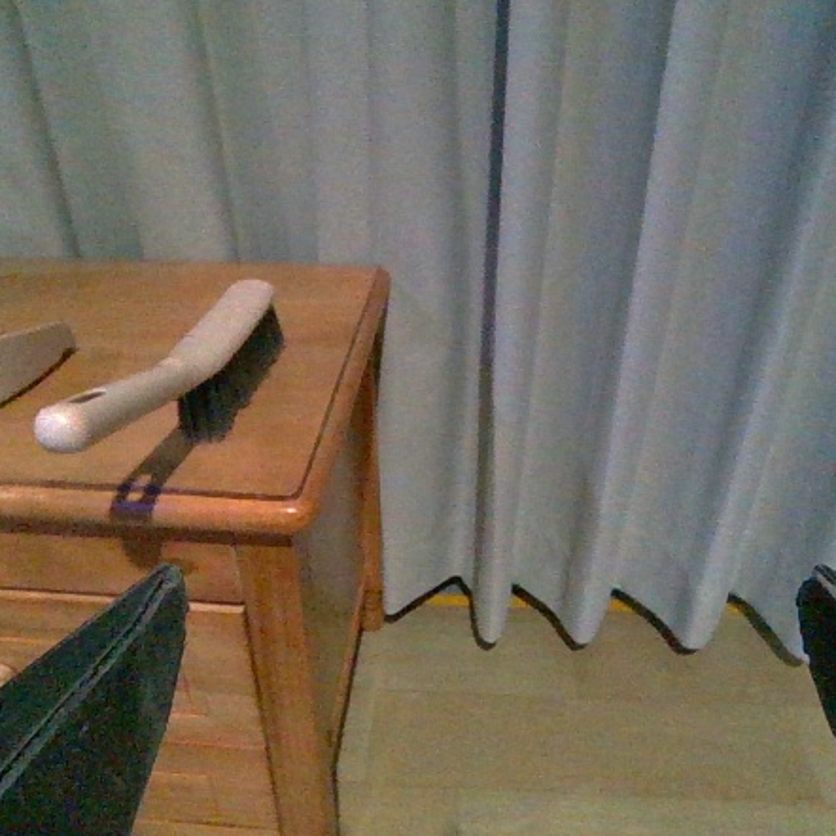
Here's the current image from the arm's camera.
Q1. Does the brush near (152, 381) lie left or right of the jaws?
A. left B. right
A1. A

Q2. Estimate how much forward motion is left before the fingertips come level with the brush near (152, 381).
A. 290 mm B. 173 mm
A2. A

